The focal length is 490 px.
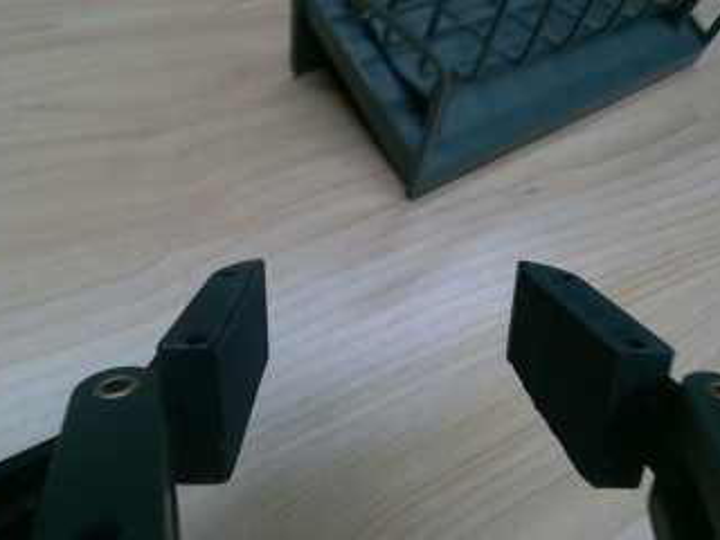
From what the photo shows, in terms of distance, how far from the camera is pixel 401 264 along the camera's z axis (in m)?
0.186

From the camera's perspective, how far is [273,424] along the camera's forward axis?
147 mm

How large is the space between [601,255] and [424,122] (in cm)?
9.1

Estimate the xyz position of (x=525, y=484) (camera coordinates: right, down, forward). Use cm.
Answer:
(5.0, 6.5, 14.8)

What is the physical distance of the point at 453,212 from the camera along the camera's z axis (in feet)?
0.669

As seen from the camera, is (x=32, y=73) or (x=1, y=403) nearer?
(x=1, y=403)

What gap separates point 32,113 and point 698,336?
0.917 ft

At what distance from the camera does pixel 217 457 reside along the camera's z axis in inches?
2.91

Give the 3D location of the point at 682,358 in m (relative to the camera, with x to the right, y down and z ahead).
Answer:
(0.118, 0.033, 0.182)

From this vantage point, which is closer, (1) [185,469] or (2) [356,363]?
(1) [185,469]

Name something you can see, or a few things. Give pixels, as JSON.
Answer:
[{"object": "dark wire basket", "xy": [496, 93]}]

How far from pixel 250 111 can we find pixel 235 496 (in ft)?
0.524

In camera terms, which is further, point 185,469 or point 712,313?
point 712,313

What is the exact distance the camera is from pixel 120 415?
6.1 centimetres

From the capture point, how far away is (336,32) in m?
0.198

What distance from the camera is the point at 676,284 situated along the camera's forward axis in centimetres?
20.1

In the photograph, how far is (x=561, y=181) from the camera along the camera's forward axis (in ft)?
0.738

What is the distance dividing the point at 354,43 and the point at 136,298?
0.425ft
